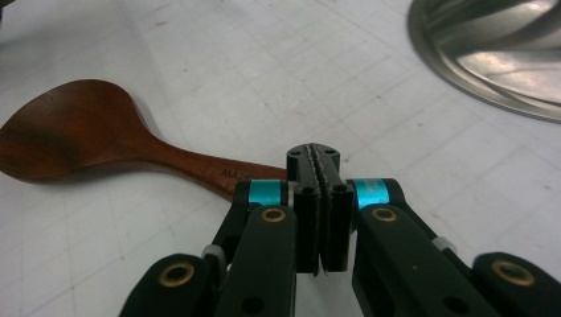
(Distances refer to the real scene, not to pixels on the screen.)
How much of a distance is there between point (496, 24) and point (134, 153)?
198 mm

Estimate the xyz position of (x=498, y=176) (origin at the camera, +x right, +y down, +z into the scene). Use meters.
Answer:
(0.085, 0.007, 0.112)

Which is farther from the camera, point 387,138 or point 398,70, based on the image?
point 398,70

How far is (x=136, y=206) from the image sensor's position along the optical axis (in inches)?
5.56

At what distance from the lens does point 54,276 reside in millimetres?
130

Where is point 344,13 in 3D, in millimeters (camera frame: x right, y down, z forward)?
(42, -96, 190)

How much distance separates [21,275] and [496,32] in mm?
260

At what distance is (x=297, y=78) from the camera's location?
166mm

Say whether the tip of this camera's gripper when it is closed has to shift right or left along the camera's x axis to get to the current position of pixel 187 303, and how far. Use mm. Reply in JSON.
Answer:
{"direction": "left", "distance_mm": 24}

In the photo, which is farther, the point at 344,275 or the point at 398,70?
the point at 398,70

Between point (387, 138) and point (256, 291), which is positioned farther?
point (387, 138)

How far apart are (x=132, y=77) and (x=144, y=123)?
0.056 m

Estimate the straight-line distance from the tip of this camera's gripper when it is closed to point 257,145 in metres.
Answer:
0.041

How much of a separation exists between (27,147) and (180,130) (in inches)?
3.59

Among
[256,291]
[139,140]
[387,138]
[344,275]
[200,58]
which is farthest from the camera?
[200,58]

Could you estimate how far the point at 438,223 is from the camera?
107mm

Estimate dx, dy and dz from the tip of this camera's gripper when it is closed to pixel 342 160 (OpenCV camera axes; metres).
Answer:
(0.019, -0.005, 0.018)

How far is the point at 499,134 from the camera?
0.121 metres

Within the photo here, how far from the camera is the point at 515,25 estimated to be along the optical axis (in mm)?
143

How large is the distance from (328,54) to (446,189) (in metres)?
0.101

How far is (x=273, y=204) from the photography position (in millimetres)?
75

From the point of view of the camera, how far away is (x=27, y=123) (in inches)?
6.95

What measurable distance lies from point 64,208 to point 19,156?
46 millimetres

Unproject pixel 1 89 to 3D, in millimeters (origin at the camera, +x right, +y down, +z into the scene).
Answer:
(-228, -56, 234)

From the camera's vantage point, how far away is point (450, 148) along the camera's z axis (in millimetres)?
122

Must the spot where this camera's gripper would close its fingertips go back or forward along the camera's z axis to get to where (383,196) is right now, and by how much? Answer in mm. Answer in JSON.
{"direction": "back", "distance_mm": 37}

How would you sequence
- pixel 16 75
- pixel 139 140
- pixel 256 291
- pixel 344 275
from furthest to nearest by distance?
pixel 16 75
pixel 139 140
pixel 344 275
pixel 256 291
